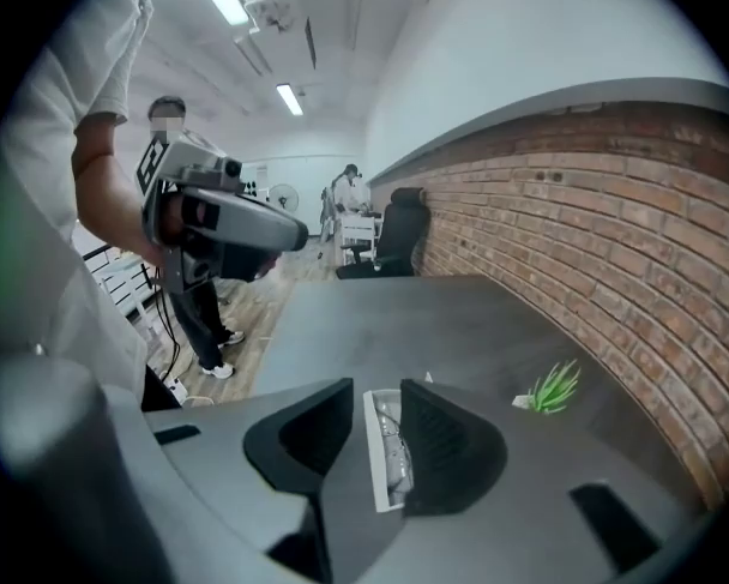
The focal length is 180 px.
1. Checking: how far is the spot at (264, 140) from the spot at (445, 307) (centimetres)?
523.1 centimetres
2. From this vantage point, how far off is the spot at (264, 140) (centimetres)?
324.3 centimetres
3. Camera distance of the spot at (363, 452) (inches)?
7.5 inches
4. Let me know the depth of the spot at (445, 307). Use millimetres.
502 millimetres
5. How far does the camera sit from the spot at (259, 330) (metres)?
1.508 metres
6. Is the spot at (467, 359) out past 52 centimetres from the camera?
no
